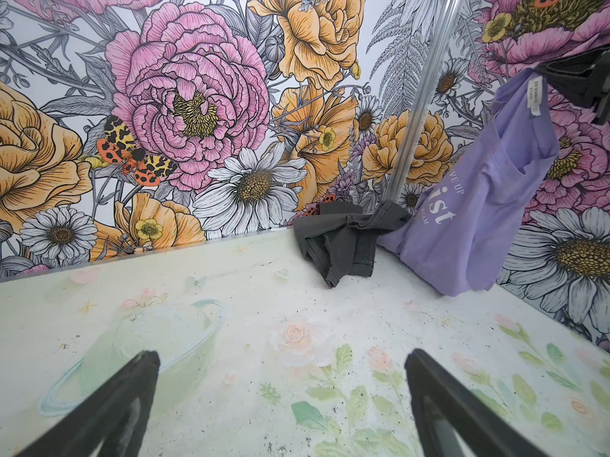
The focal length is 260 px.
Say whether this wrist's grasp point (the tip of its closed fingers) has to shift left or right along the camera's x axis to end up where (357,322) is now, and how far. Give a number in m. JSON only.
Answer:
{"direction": "right", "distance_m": 0.111}

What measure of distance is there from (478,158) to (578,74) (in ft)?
0.572

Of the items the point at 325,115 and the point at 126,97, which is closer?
the point at 126,97

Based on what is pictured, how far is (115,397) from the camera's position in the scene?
0.218 feet

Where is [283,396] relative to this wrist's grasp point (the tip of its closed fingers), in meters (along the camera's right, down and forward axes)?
(-0.026, 0.186, 0.294)

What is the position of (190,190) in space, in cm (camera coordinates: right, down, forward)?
(-28.8, -9.0, 61.7)

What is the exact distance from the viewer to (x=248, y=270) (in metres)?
0.602

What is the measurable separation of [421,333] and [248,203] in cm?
50.5

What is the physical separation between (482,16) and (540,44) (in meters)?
0.168

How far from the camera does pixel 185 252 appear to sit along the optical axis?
622 mm

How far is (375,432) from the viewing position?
37.5cm

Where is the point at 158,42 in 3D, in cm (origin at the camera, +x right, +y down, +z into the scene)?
(-28.2, -33.3, 46.0)

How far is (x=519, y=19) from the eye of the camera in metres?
0.643

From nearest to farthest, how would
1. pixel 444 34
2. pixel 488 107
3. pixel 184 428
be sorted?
pixel 184 428 → pixel 488 107 → pixel 444 34

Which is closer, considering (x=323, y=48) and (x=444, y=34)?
(x=323, y=48)

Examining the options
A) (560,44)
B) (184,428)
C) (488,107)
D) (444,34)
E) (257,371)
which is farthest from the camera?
(444,34)

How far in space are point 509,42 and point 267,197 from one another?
0.708 metres

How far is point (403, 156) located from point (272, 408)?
862 mm

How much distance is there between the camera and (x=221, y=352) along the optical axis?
0.425 m

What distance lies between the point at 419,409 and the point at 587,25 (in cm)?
82.6

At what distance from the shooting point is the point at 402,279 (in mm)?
667

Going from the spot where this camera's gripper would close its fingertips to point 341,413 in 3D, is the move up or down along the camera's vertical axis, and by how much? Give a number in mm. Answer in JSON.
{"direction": "down", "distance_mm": 202}

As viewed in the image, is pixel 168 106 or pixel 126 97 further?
pixel 168 106

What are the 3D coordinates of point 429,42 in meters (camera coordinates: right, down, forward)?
(0.374, -0.532, 0.803)

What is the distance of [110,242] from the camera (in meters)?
0.572

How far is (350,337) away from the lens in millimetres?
496

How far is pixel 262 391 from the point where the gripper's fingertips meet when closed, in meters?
0.350
